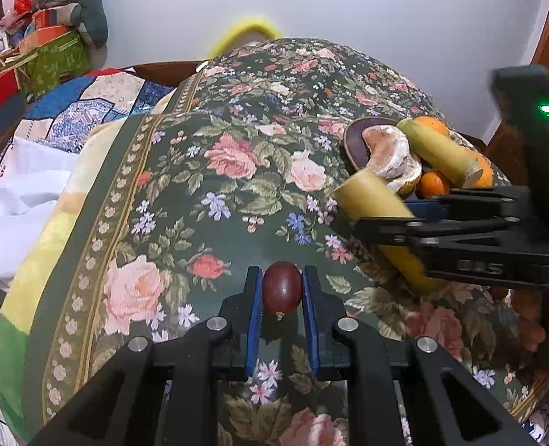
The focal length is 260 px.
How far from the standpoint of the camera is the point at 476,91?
1.376m

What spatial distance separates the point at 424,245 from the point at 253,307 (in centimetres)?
8.3

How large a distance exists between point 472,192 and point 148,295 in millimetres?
247

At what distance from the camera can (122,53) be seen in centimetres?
108.4

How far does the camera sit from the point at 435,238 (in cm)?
11.4

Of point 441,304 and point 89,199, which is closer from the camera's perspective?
point 441,304

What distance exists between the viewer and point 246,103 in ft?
1.068

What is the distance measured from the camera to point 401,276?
18.0cm

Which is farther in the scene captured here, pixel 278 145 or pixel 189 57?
pixel 189 57

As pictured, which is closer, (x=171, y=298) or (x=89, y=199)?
(x=171, y=298)

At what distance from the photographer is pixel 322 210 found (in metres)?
0.214

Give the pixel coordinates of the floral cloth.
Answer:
[199,198]

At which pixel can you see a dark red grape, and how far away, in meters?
[281,293], 0.107 meters

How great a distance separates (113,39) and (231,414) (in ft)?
5.577

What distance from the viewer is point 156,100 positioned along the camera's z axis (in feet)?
2.331

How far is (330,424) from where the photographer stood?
0.353 ft

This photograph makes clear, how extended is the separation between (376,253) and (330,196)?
66mm

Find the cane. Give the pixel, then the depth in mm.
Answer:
[372,202], 176 mm

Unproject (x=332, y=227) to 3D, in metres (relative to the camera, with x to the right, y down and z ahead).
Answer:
(0.046, 0.004, 0.204)

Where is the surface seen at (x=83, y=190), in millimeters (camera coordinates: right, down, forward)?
(-200, -31, 217)
